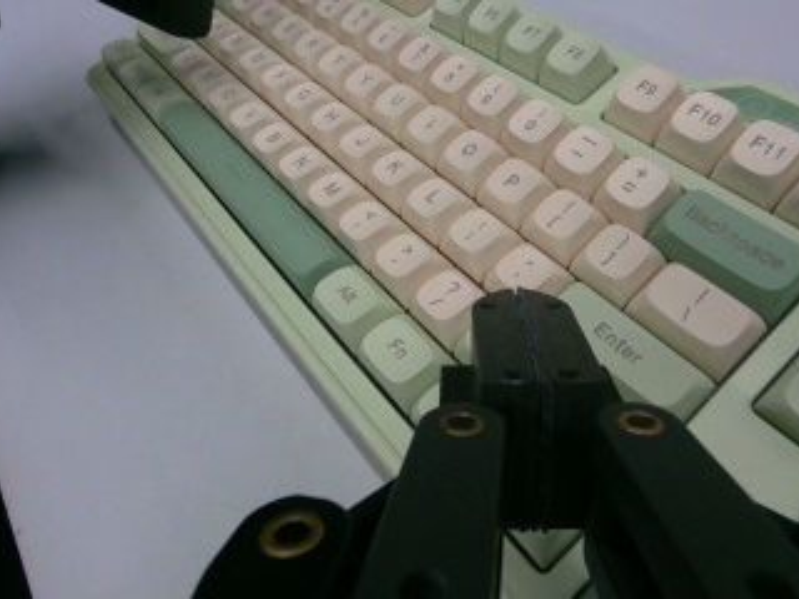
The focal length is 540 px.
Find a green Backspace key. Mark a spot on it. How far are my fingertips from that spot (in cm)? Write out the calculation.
Where the fingertips would meet: at (511, 330), depth ≈ 11.2 cm
Green Backspace key: at (732, 248), depth ≈ 12.7 cm
Ahead = object depth - fingertip depth = 12.7 - 11.2 = 1.5 cm
Right of the fingertips ≈ 5.3 cm
Down from the fingertips ≈ -1.8 cm
Total distance = √(ahead² + right² + down²) = √(1.5² + 5.3² + (-1.8)²) = 5.8 cm
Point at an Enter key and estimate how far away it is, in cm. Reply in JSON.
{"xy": [620, 345], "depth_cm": 12.5}
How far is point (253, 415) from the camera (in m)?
0.166
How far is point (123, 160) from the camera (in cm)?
24.6
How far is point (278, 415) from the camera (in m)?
0.164
